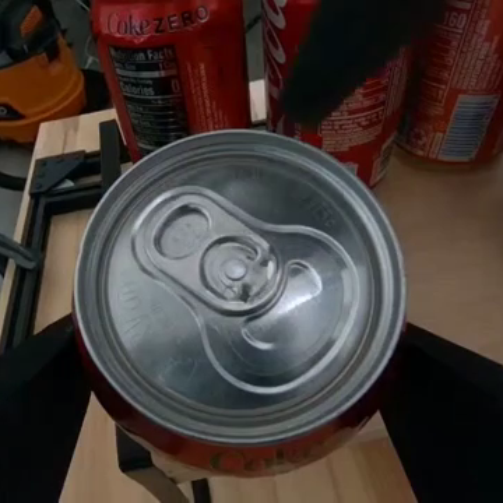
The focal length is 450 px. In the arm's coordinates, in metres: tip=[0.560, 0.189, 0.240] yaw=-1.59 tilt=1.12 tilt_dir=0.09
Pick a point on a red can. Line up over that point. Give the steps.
Red can: pixel (239, 285)
Spot straight below the gripper: (231, 334)
Offset right in the picture ≈ 0.005 m
Offset up in the picture ≈ -0.009 m (as if seen from straight overhead; perspective puts the point's pixel above the landing spot)
Picture right, in the arm's axes = (cos(yaw), sin(yaw)) = (cos(-1.59), sin(-1.59)) = (-0.019, -1.000)
Picture up, in the arm's axes = (-sin(yaw), cos(yaw)) = (1.000, -0.019)
Move = offset right · picture right + offset up · picture up = 0.005 · (-0.019, -1.000) + (-0.009) · (1.000, -0.019) = (-0.009, -0.005) m
Goal = tip + move = (0.560, 0.189) + (-0.009, -0.005) = (0.551, 0.184) m
Distance to move = √((-0.009)² + (-0.005)²) = 0.010 m
Lined up before the move (within 0.02 m)? 0.010 < 0.02, so yes
